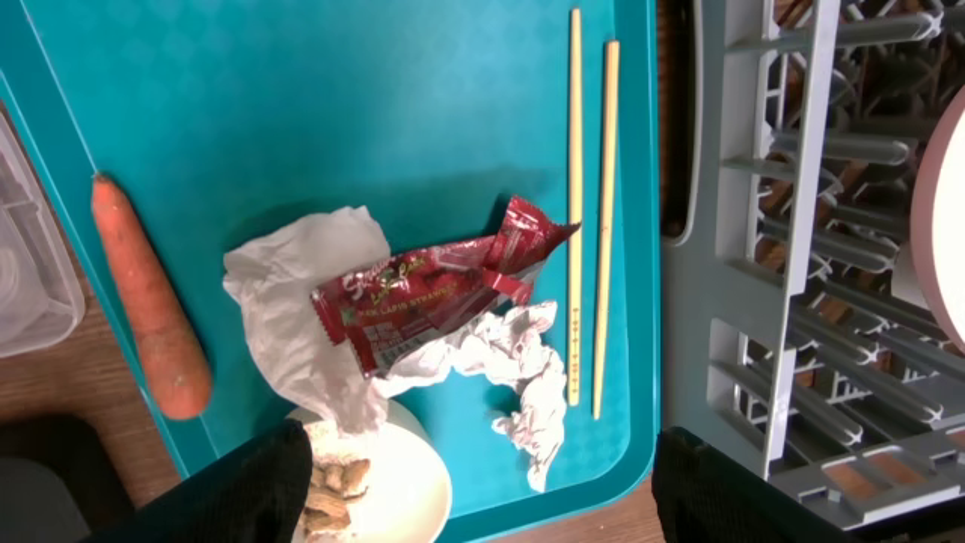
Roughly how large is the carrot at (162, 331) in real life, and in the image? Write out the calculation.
Actual span ≈ 12.5 cm
Endpoints: (113, 181), (191, 417)
Span in pixels = √((191 - 113)² + (417 - 181)²) = 249 px
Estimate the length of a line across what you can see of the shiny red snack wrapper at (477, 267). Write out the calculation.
Actual span ≈ 13.1 cm
Endpoints: (332, 340), (562, 225)
Span in pixels = √((562 - 332)² + (340 - 225)²) = 257 px
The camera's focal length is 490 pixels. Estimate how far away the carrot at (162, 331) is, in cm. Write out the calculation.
Distance = focal length · actual span / span in pixels = 490 · 12.5 / 249 = 24.6 cm
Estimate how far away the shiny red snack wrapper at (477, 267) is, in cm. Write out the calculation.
Distance = focal length · actual span / span in pixels = 490 · 13.1 / 257 = 25.0 cm
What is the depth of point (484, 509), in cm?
35.4
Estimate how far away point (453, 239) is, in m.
0.279
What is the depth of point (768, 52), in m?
0.213
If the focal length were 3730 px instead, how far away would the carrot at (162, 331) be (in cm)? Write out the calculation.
Distance = focal length · actual span / span in pixels = 3730 · 12.5 / 249 = 187.2 cm
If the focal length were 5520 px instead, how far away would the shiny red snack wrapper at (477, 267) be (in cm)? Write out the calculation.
Distance = focal length · actual span / span in pixels = 5520 · 13.1 / 257 = 281.4 cm
